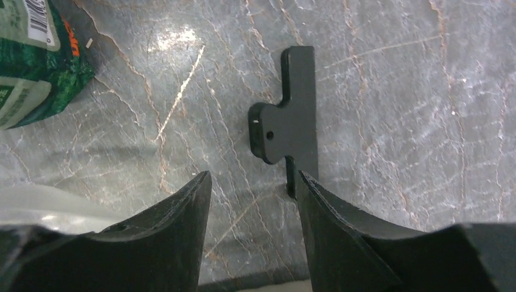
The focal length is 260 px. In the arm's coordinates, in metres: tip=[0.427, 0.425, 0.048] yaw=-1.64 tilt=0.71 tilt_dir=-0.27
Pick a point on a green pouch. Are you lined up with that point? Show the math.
Green pouch: pixel (45, 68)
Spot straight below the gripper: (246, 164)
Offset right in the image ≈ -0.094 m
Offset up in the image ≈ 0.060 m
Image right, in the arm's axes = (cos(yaw), sin(yaw)) = (cos(-1.64), sin(-1.64)) = (-0.069, -0.998)
Image up, in the arm's axes = (-sin(yaw), cos(yaw)) = (0.998, -0.069)
Move = offset right × image right + offset up × image up = -0.094 × (-0.069, -0.998) + 0.060 × (0.998, -0.069) = (0.066, 0.090) m
Target = tip + move = (0.427, 0.425) + (0.066, 0.090) = (0.493, 0.515) m
Distance to move = √(0.066² + 0.090²) = 0.112 m
Lined up (within 0.02 m)? 0.112 ≥ 0.02, so no
